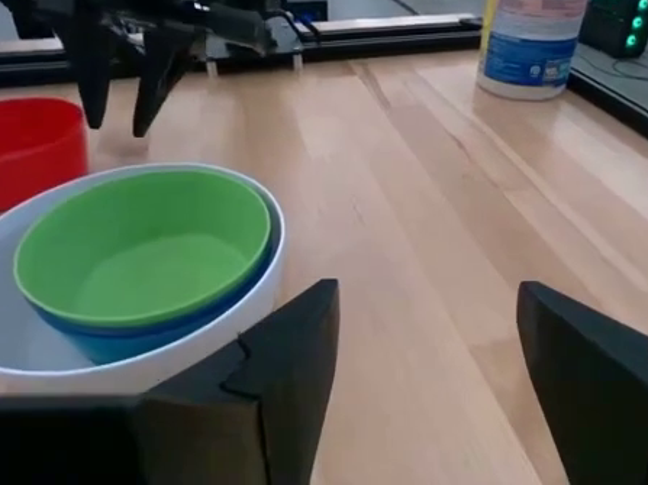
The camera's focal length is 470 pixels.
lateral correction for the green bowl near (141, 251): left
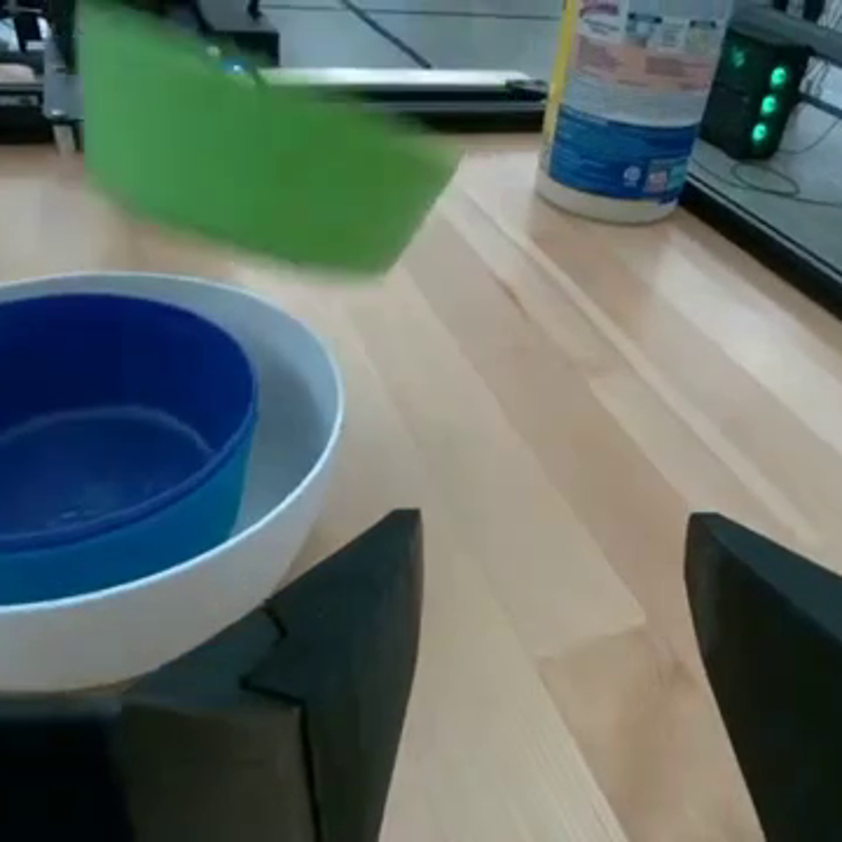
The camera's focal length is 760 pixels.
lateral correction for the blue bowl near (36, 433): left
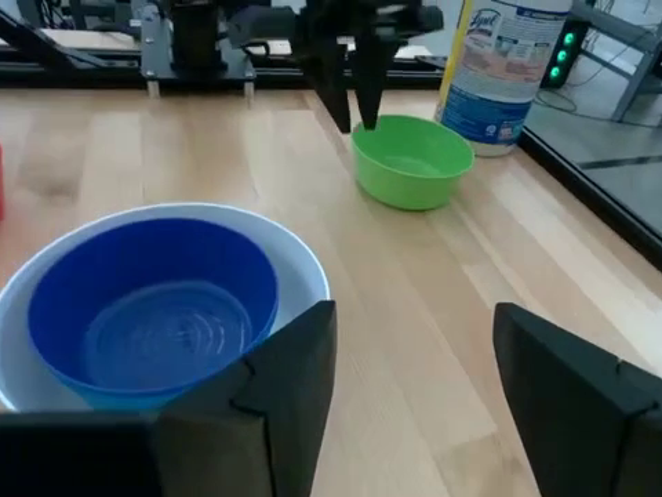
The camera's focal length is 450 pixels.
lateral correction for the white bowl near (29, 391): left
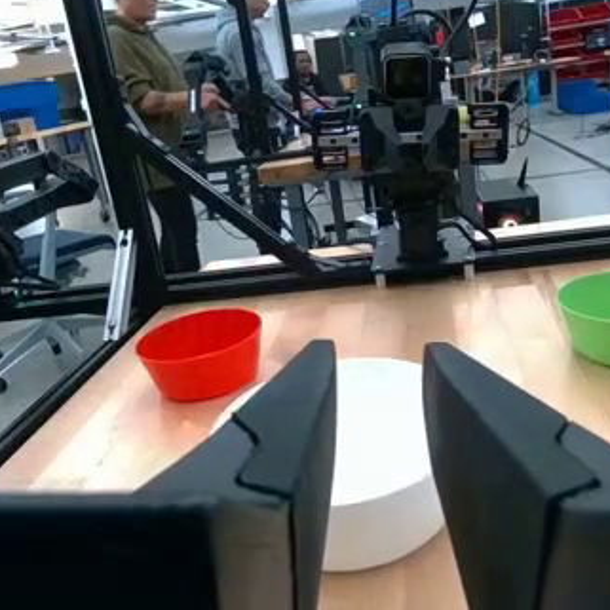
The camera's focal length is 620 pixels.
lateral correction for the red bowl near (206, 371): left
